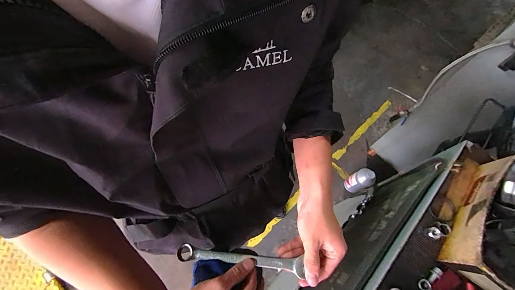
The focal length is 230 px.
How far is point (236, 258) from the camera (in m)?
0.345
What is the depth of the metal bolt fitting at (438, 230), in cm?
38.3
